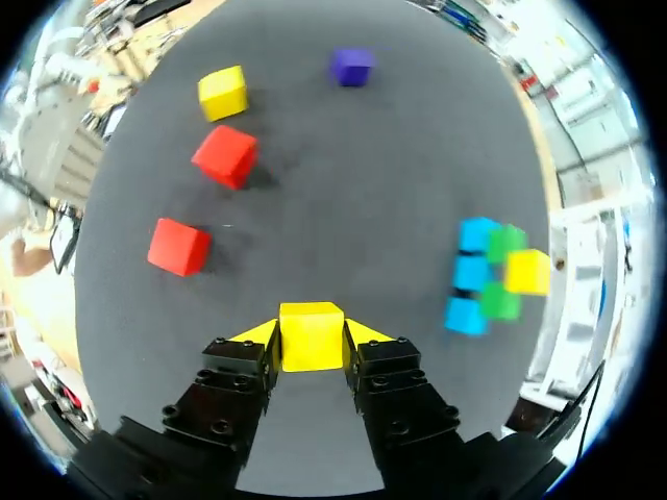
Q: Distance of the point at (x=356, y=292) from camera < 10 inches? Format: JSON
A: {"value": true}
Q: What depth would a depth sensor at the camera report for the point at (x=260, y=226) in inches? Format: JSON
A: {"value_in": 6.1}
Q: What depth does the camera see the point at (x=242, y=348) at in inches? Format: JSON
A: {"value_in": 2.7}
